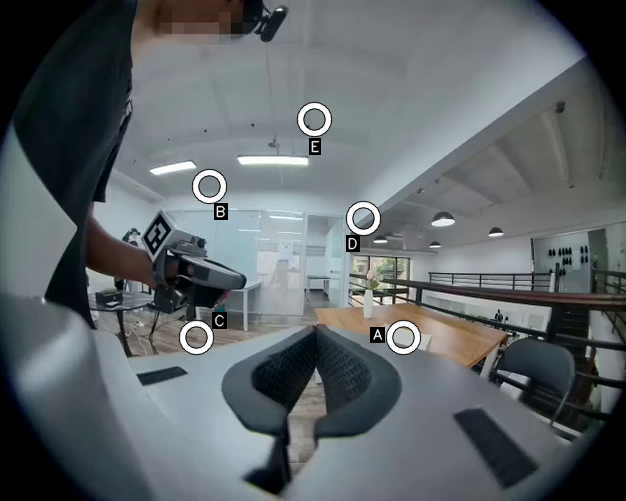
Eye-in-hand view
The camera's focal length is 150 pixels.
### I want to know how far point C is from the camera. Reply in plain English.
Depth: 179 centimetres.

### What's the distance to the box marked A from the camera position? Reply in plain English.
Around 60 centimetres.

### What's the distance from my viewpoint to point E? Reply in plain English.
I'd estimate 241 centimetres.

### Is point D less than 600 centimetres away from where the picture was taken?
Yes.

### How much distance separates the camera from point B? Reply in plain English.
Estimated at 347 centimetres.

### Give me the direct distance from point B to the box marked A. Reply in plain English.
My estimate is 502 centimetres.

